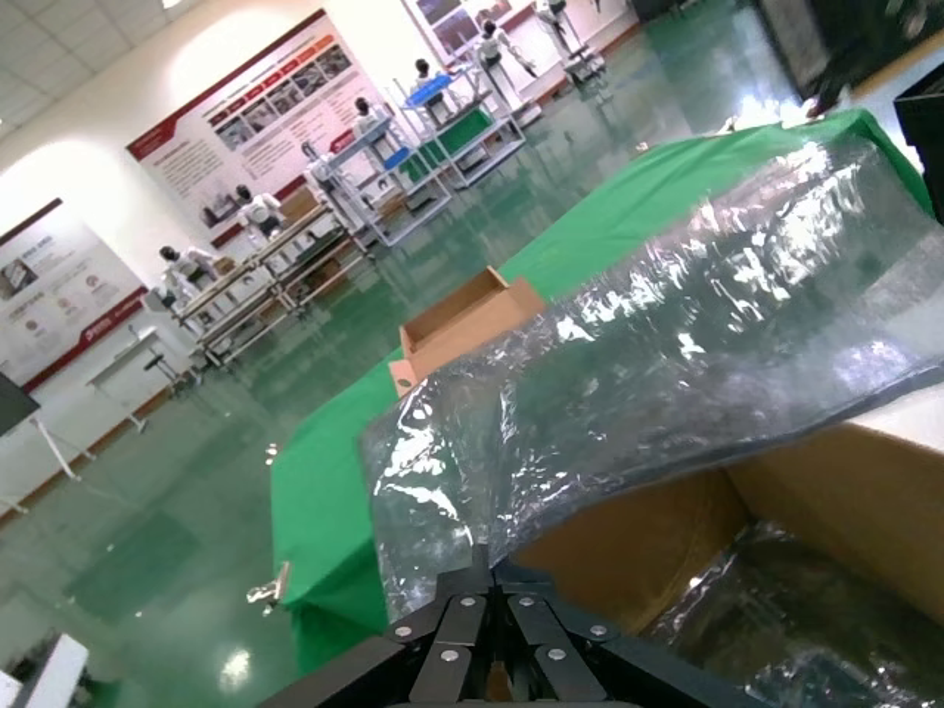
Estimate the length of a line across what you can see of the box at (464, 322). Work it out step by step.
Actual size ≈ 29.5 cm
Edges: (391, 372), (526, 282)
Size in pixels = √((526 − 391)² + (372 − 282)²) = 162 px
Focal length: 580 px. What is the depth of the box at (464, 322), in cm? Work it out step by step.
Distance from the camera = focal length × actual size ÷ size in pixels = 580 × 29.5 ÷ 162 = 105.6 cm
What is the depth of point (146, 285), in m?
7.362
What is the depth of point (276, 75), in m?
7.454
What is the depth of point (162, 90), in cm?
711.1
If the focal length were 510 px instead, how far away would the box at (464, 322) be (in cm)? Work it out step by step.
Distance from the camera = focal length × actual size ÷ size in pixels = 510 × 29.5 ÷ 162 = 92.9 cm
